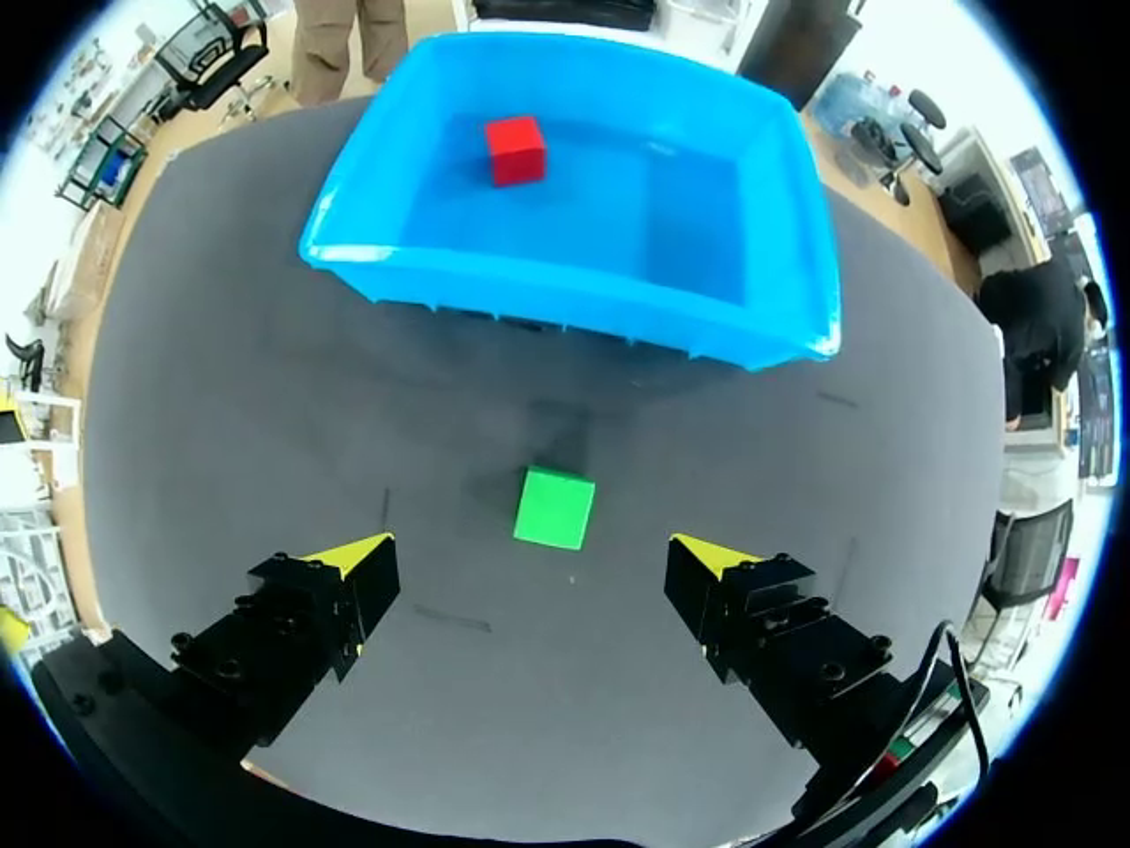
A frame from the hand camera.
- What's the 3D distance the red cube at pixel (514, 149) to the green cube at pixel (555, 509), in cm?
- ~18.1 centimetres
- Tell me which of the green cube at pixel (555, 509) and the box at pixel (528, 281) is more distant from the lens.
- I'd go with the green cube.
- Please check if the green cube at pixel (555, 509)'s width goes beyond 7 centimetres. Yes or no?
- no
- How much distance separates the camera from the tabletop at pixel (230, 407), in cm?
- Looks like 18.1 centimetres.
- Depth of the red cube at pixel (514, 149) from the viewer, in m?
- About 0.162 metres from the camera.
